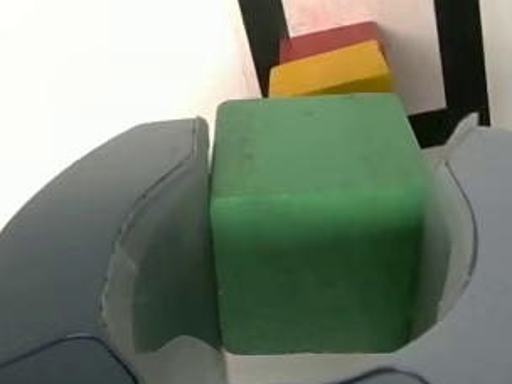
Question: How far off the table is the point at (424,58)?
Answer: Its height is 0.0 inches.

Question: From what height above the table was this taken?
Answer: It's 11.3 inches up.

